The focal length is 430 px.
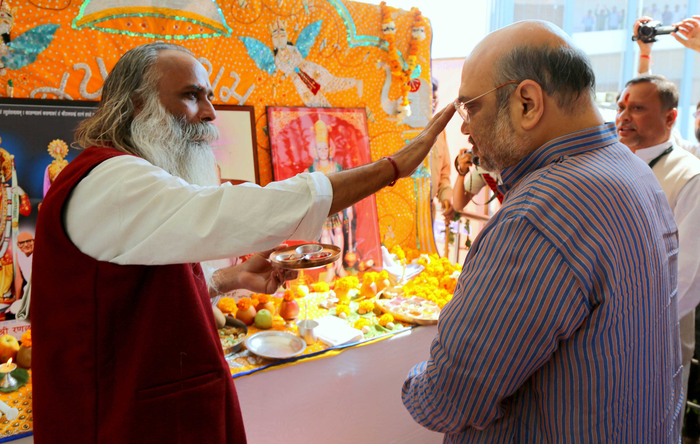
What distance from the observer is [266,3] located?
3291 millimetres

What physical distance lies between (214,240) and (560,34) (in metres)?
1.01

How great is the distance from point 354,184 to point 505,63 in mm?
500

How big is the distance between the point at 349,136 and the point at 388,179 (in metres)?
2.60

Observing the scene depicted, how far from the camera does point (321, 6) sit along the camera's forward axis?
3.60 meters

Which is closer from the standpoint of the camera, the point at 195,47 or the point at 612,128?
the point at 612,128

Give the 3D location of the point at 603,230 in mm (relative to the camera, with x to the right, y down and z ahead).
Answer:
(548, 17, 920)

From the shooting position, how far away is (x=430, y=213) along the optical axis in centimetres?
448

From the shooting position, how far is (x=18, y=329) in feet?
8.02

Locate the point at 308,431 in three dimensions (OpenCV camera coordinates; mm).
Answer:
(-189, 942, 1918)

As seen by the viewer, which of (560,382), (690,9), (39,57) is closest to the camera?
(560,382)

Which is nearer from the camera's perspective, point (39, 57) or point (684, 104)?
point (39, 57)

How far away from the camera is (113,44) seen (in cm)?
273

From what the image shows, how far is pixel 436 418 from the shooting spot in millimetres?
1089

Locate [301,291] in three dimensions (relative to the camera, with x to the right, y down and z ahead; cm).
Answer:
(-37, 53, 325)

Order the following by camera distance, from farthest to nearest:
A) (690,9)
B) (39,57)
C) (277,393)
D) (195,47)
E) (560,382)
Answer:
(690,9) > (195,47) > (39,57) > (277,393) > (560,382)

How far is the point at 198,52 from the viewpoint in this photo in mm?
3014

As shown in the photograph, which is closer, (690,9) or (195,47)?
(195,47)

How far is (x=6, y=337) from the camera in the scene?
226 centimetres

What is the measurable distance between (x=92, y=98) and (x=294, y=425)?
7.60ft

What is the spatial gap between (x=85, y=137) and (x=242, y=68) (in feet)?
6.74

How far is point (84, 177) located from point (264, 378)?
1.51m

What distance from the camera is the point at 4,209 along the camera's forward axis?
2.40 metres
